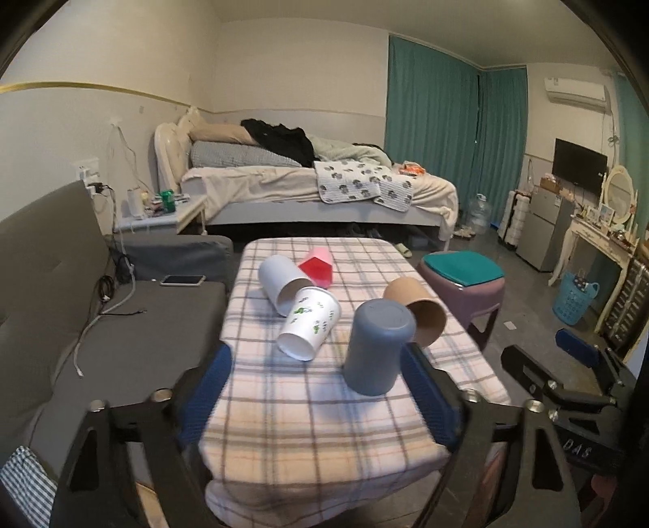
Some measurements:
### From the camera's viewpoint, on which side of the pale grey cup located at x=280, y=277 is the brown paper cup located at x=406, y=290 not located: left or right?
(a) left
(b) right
(a)

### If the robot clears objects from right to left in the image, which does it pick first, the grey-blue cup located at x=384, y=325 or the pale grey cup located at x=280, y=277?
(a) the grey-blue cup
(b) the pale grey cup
(a)

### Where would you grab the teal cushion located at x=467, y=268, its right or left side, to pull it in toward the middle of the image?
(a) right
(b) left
(b)

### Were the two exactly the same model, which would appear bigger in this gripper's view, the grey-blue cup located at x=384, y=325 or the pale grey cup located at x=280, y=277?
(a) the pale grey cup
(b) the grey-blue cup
(b)

